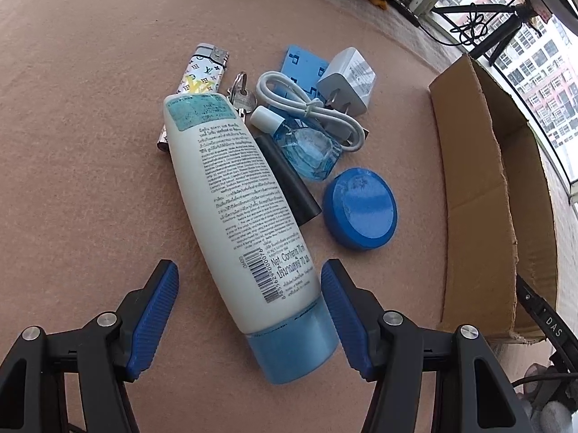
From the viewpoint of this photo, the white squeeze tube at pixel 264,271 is 4.0 inches away.
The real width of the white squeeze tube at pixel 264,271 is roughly 1.6 inches.
